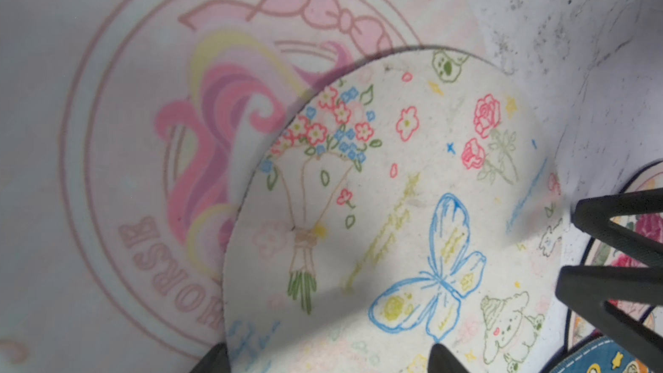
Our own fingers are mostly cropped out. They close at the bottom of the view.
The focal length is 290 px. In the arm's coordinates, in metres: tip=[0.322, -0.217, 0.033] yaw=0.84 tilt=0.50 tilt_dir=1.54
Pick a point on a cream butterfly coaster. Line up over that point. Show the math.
Cream butterfly coaster: at (394, 221)
Going straight down, the gripper lands at: (319, 333)
Offset right in the picture ≈ 0.032 m
Offset up in the picture ≈ 0.039 m
Picture right, in the arm's axes = (cos(yaw), sin(yaw)) = (cos(0.84), sin(0.84)) = (0.667, 0.745)
Picture up, in the arm's axes = (-sin(yaw), cos(yaw)) = (-0.745, 0.667)
Move = offset right × picture right + offset up × picture up = 0.032 × (0.667, 0.745) + 0.039 × (-0.745, 0.667) = (-0.008, 0.050) m
Target = tip + move = (0.322, -0.217) + (-0.008, 0.050) = (0.314, -0.167) m
Length of the move = √((-0.008)² + 0.050²) = 0.051 m
Lined up before the move (within 0.02 m)? 0.051 ≥ 0.02, so no
